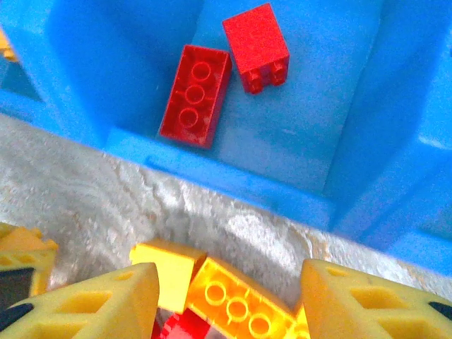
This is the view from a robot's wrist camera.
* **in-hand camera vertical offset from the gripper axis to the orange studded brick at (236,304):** Down: 2.9 inches
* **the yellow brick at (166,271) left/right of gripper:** Left
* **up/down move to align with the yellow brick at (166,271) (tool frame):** Down: 2.1 inches
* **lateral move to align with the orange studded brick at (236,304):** Right: 0.2 inches
